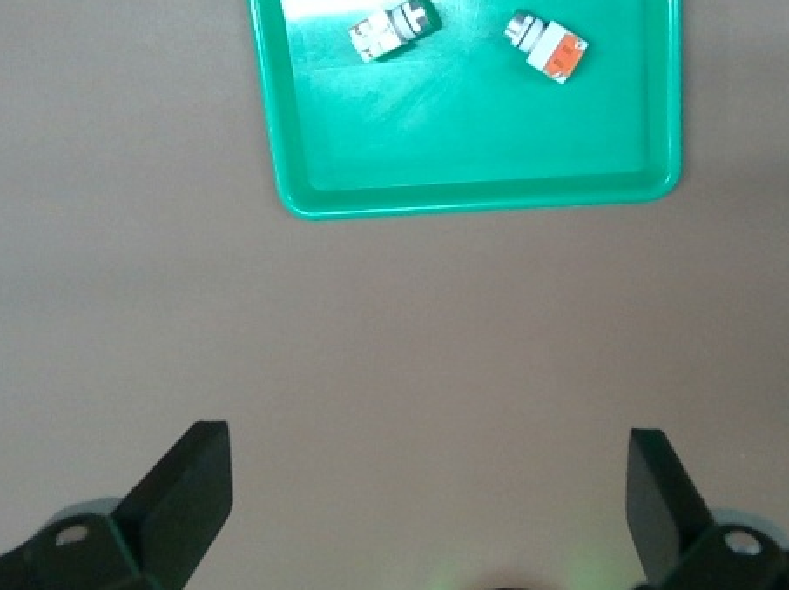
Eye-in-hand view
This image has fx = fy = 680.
Operator: How far to go forward till I'm level with the green tray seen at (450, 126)?
Robot: 41.8 cm
Operator: For pointing straight at the green tray, is the needed shift up or down in the camera frame?
Robot: up
